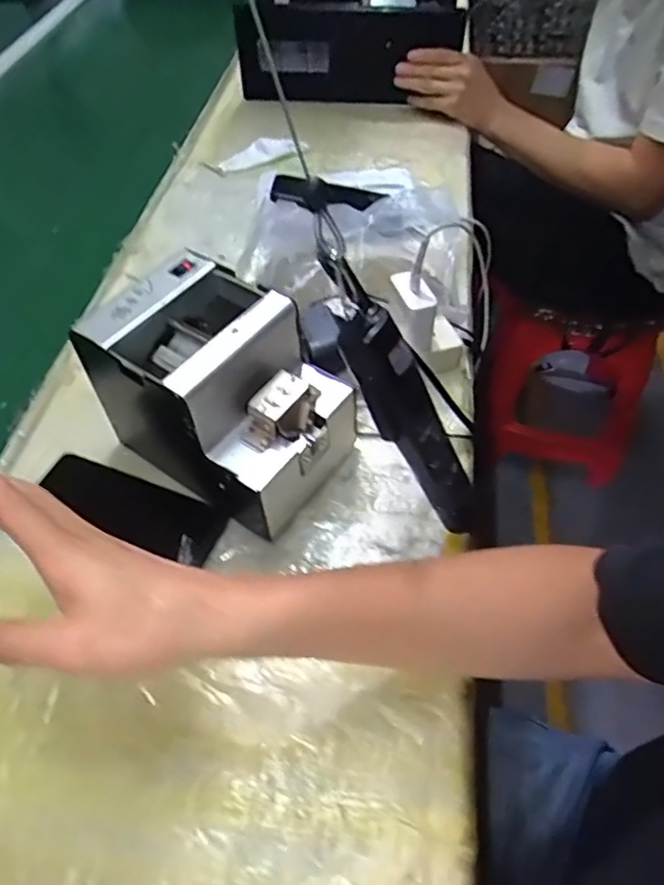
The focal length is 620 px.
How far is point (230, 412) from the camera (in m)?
0.452
